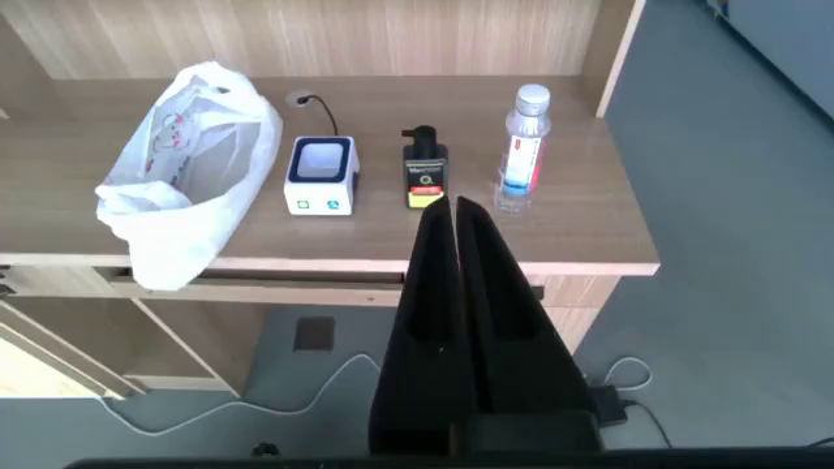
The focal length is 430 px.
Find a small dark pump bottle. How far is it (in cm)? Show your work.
Pixel: (424, 155)
Edge pixels: (403, 167), (448, 165)
Apparent span = √((448 − 403)² + (167 − 165)²) = 45 px
True span ≈ 6.1 cm
Depth = focal length × true span / apparent span = 430 × 6.1 / 45 = 58.3 cm
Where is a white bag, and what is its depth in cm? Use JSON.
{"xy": [166, 196], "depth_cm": 57.4}
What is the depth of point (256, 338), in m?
1.235
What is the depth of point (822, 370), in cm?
139.5
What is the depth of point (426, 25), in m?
0.783
